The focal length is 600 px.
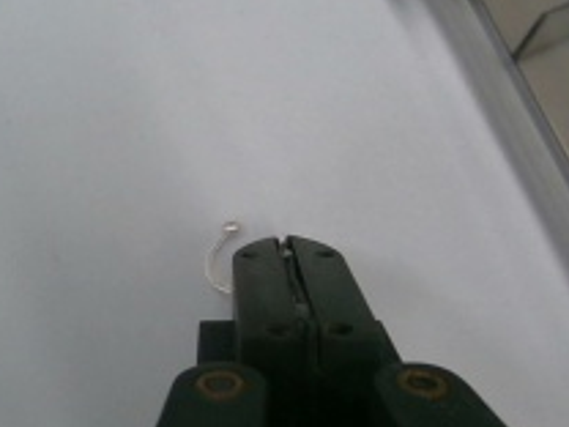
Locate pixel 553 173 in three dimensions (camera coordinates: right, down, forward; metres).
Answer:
(0.052, -0.007, 0.122)

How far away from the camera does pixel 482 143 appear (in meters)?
0.123

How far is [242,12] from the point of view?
0.131m

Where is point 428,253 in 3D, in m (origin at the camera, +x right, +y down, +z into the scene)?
(0.028, 0.008, 0.119)

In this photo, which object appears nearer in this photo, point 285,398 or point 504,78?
point 285,398

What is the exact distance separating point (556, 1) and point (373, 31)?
0.117 feet

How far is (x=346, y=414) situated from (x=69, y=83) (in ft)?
0.311

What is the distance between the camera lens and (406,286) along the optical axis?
118 millimetres

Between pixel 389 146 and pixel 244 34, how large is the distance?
39 mm

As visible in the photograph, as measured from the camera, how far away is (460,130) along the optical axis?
0.407 feet

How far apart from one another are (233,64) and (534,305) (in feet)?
0.254

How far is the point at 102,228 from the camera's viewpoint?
12.3cm

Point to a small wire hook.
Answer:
(222, 255)

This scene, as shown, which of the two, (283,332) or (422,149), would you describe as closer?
(283,332)

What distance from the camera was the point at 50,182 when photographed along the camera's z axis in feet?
0.411

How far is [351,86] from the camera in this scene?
0.416ft

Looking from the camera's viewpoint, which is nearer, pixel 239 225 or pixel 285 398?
pixel 285 398

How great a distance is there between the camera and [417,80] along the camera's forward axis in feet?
0.415
